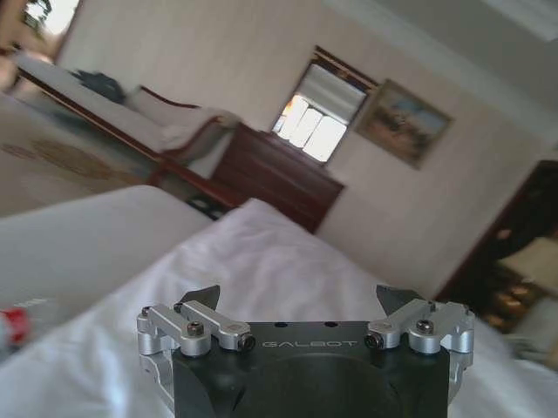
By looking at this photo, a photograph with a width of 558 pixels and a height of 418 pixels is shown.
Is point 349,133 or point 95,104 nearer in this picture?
point 95,104

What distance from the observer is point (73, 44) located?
3.50 m

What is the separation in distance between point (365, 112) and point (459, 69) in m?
0.96

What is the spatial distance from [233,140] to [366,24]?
1722 millimetres

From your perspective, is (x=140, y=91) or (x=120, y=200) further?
(x=140, y=91)

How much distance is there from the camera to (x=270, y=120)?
3.53 m

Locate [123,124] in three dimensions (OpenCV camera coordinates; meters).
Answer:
(-1.346, -0.770, 2.931)

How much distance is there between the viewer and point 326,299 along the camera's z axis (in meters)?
1.07

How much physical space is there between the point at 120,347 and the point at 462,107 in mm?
3763

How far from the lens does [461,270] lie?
3565 millimetres

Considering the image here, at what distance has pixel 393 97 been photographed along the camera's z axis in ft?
11.21

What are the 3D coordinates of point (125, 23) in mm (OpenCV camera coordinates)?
(-1571, -1930, 3446)

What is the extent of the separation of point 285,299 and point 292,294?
0.06 meters

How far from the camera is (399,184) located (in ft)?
11.73

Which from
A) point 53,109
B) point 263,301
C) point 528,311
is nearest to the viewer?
point 263,301

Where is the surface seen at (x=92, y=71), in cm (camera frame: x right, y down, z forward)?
(-192.9, -146.1, 350.6)

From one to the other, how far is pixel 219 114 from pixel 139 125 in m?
0.73

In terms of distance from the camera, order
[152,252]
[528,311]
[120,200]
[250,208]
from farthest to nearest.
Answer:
[528,311] → [250,208] → [120,200] → [152,252]

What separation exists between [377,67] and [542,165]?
6.112ft

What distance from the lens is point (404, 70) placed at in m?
3.37

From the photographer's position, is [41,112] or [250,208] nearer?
[250,208]

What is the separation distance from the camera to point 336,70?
3.39 metres

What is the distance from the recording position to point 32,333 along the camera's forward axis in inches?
22.66
